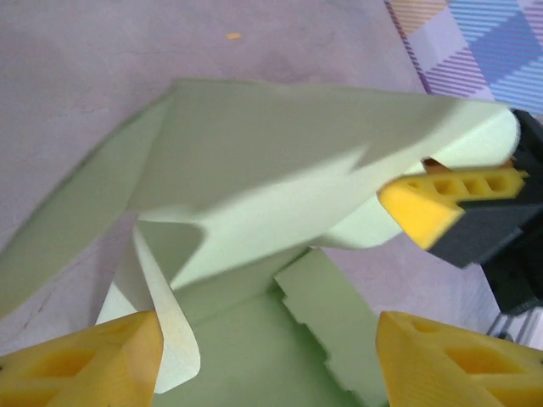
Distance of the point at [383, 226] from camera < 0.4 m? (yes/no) yes
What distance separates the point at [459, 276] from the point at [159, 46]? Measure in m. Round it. 0.45
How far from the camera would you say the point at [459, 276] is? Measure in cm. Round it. 45
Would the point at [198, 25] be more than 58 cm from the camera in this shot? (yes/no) no
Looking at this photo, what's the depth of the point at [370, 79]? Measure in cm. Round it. 48
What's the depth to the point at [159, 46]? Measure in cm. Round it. 27
